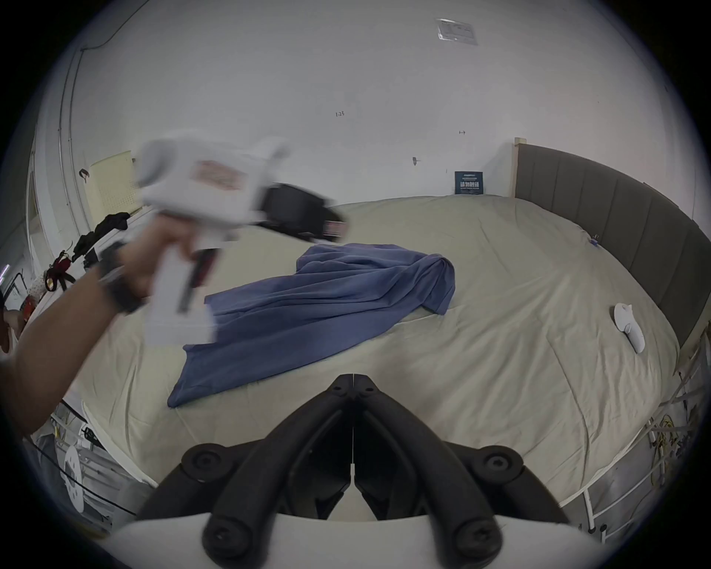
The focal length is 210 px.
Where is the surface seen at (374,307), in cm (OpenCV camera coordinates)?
(3.2, 3.8, 34.8)

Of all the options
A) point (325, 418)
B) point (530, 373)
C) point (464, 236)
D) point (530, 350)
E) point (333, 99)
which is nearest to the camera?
point (325, 418)

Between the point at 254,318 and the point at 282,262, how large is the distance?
0.25 meters

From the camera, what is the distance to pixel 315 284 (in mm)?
399

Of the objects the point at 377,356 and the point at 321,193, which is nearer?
the point at 377,356

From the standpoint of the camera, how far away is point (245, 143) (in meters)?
0.85

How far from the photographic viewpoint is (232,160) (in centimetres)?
13.6

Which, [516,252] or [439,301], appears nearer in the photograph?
[439,301]

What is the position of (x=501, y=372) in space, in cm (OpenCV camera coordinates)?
(21.2, 12.7, 24.2)

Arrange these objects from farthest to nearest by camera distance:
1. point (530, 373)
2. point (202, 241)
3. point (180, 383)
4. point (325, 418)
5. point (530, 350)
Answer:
point (180, 383) → point (530, 350) → point (530, 373) → point (202, 241) → point (325, 418)

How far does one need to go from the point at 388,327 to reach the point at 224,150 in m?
0.32

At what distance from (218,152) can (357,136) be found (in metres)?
0.96

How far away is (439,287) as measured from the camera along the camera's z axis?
1.094ft

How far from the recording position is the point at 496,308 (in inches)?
13.20

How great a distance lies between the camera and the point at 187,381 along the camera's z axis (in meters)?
0.28

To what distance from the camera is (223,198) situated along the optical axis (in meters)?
0.14

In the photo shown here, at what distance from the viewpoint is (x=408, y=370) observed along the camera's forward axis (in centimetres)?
28.0

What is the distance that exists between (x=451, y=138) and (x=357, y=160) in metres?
0.51

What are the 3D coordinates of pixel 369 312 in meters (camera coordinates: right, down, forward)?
(0.023, 0.046, 0.344)

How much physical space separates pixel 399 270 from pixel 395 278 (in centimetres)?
1.3

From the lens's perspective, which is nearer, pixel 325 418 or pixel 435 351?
pixel 325 418

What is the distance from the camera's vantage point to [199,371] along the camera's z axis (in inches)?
11.67

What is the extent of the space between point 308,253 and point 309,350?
12.37 inches
